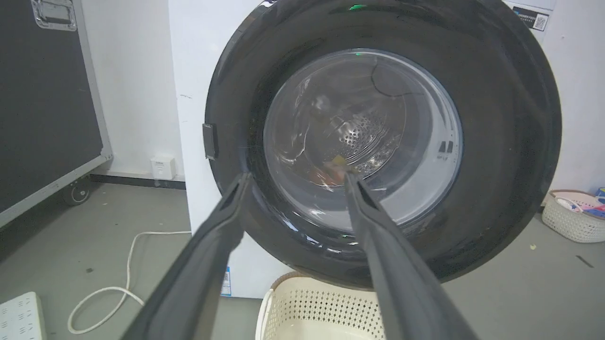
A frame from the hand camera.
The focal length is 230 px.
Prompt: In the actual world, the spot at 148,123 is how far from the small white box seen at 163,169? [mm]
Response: about 214 millimetres

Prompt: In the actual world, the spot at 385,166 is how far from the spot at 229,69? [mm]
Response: about 351 millimetres

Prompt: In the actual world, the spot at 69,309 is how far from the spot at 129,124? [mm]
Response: about 722 millimetres

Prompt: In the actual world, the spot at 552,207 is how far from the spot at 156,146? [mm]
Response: about 1884 millimetres

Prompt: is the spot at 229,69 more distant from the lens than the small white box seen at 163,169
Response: no

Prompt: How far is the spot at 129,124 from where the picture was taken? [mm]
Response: about 998 millimetres

